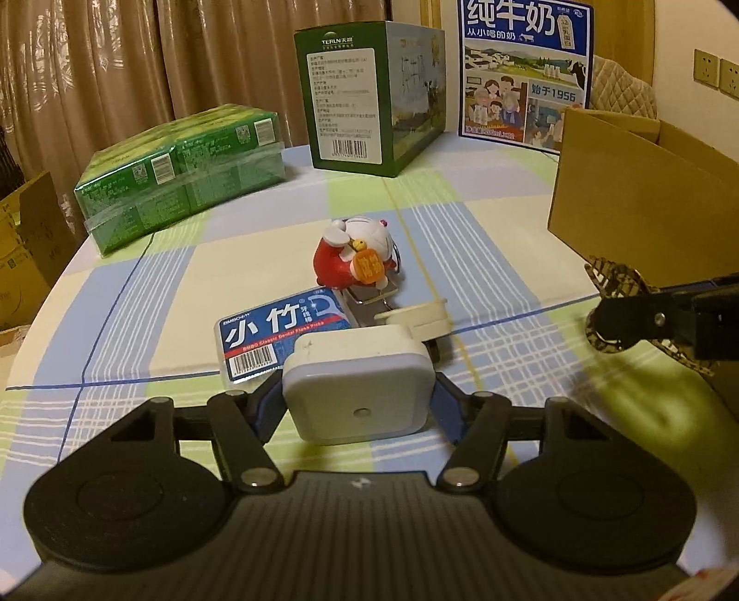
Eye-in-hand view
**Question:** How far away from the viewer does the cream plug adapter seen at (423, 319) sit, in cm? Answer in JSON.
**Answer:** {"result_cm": 18.5}

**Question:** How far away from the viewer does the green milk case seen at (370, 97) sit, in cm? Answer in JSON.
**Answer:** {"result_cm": 36.3}

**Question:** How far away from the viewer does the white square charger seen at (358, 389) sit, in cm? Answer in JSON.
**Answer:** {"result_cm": 13.1}

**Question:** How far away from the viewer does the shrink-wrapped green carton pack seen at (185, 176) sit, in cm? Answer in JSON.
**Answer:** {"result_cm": 35.3}

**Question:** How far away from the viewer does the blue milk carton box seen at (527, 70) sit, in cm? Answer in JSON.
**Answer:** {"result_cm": 42.5}

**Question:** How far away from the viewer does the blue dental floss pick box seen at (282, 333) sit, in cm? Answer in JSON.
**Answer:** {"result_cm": 19.5}

